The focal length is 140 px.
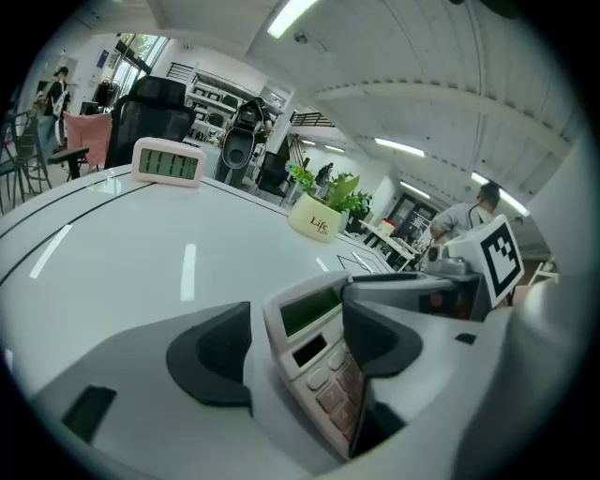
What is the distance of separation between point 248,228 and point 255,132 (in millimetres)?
1703

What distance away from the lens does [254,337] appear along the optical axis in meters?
0.10

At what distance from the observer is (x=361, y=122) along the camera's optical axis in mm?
2916

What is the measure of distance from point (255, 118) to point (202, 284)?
1.89 m

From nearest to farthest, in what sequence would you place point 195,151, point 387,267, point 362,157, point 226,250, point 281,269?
point 226,250, point 281,269, point 195,151, point 387,267, point 362,157

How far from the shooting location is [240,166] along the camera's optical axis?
1491 millimetres

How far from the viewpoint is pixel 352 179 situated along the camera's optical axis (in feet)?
0.87

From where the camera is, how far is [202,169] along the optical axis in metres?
0.24

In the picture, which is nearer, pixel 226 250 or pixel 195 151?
pixel 226 250

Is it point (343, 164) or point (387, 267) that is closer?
point (387, 267)

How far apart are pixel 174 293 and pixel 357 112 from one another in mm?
4209

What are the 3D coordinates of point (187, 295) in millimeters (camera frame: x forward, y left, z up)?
(94, 92, -49)

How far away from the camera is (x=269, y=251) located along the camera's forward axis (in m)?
0.20

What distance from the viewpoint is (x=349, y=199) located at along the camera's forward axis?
0.29m

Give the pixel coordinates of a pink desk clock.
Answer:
(167, 162)

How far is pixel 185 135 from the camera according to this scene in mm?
598

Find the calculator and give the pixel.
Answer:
(314,329)

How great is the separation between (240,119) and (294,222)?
171.8 cm

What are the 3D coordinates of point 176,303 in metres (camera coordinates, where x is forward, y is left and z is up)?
(0.084, 0.095, -0.052)
